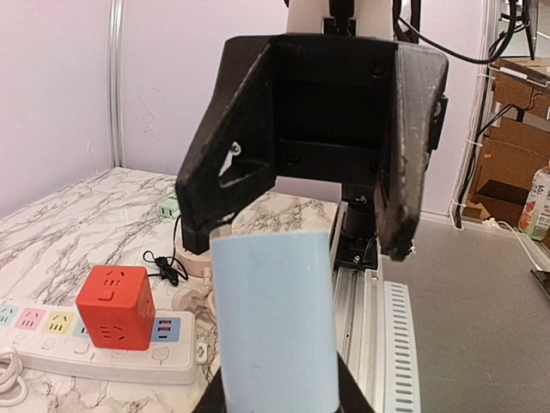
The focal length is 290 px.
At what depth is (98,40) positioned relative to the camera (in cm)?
65.6

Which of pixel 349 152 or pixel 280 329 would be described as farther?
pixel 349 152

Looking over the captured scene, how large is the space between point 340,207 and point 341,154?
53.4cm

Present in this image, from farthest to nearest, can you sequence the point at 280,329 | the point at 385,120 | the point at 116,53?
1. the point at 116,53
2. the point at 385,120
3. the point at 280,329

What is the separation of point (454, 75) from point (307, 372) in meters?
0.707

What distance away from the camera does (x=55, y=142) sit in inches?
24.22

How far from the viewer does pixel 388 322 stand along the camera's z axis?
33.3 cm

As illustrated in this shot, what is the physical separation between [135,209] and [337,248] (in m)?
0.419

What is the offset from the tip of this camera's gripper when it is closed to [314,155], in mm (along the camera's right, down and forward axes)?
(15, -79, 39)

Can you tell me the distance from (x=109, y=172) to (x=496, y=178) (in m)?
1.135

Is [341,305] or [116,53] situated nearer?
[341,305]

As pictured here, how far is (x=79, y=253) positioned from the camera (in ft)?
1.321

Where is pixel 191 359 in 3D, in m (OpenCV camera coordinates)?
(-0.081, 0.134, 0.234)

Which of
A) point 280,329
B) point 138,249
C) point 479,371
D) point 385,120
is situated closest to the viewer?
point 280,329

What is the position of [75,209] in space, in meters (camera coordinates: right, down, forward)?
(-0.460, -0.006, 0.541)

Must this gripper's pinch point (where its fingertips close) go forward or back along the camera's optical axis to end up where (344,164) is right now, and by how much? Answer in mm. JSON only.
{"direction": "forward", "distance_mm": 37}

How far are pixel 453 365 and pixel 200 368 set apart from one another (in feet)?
0.918

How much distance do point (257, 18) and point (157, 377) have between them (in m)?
0.732

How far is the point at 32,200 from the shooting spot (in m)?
0.568

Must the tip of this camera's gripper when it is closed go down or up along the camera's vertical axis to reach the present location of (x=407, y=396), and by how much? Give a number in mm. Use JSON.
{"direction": "down", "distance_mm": 131}

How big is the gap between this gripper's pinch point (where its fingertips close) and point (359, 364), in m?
0.227

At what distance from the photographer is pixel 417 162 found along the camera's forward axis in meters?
0.062

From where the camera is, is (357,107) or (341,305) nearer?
(357,107)

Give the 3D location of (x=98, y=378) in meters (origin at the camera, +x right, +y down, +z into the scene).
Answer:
(-0.178, 0.162, 0.214)

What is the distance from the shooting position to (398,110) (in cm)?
7.3

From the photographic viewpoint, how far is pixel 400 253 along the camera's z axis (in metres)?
0.061

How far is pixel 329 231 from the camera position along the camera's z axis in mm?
548
